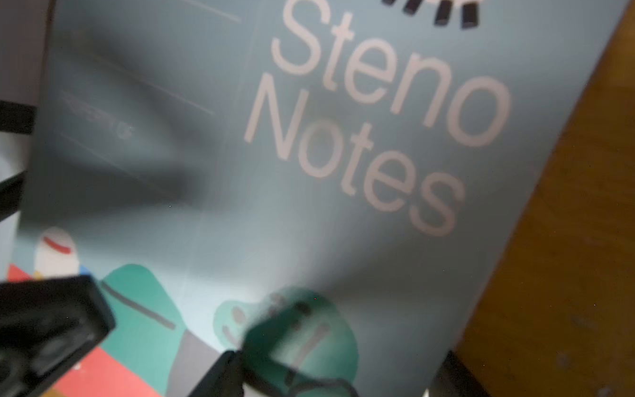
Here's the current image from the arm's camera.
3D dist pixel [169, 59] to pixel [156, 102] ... 0.5 in
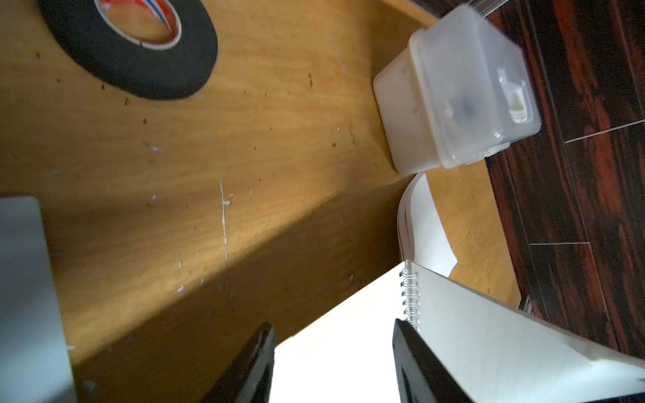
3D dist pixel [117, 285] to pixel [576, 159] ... 30.6 in
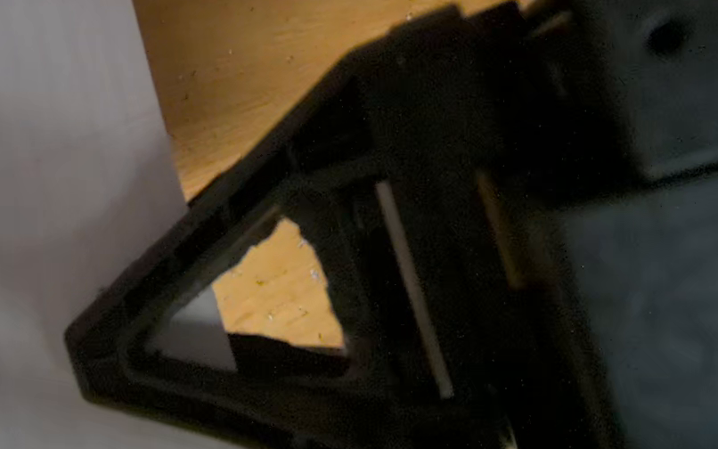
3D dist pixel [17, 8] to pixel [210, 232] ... 3.8 in
